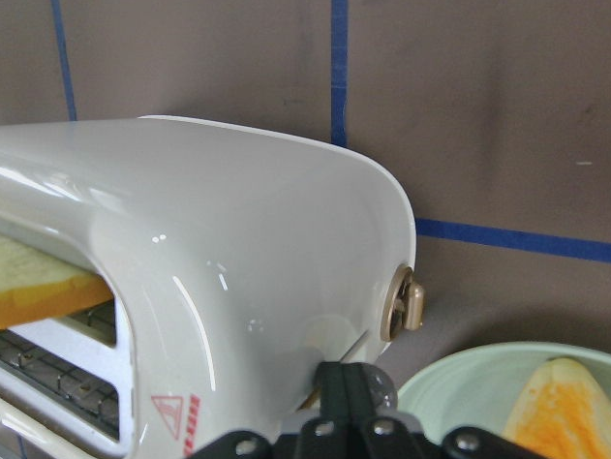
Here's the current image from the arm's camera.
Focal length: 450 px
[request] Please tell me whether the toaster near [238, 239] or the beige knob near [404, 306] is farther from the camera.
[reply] the beige knob
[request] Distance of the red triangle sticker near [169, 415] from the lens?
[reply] 14.1 centimetres
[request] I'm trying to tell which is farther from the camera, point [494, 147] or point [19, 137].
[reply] point [494, 147]
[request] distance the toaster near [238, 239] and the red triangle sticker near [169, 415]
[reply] 5.9 centimetres
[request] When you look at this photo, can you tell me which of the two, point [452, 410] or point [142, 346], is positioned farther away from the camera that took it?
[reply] point [452, 410]
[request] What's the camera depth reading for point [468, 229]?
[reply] 24.6 centimetres
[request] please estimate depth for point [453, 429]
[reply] 11.1 centimetres
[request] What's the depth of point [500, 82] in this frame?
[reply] 21.8 centimetres
